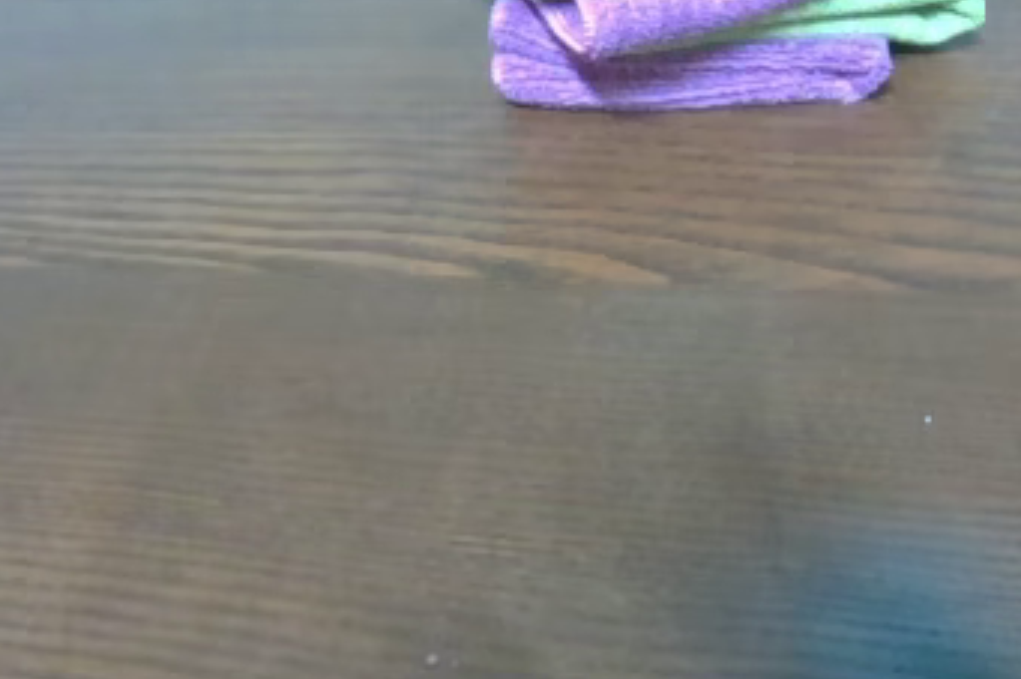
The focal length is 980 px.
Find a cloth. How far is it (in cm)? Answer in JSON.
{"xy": [803, 70], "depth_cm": 35.9}
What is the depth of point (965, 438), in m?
0.262
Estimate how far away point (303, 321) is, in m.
0.311
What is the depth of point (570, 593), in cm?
24.1
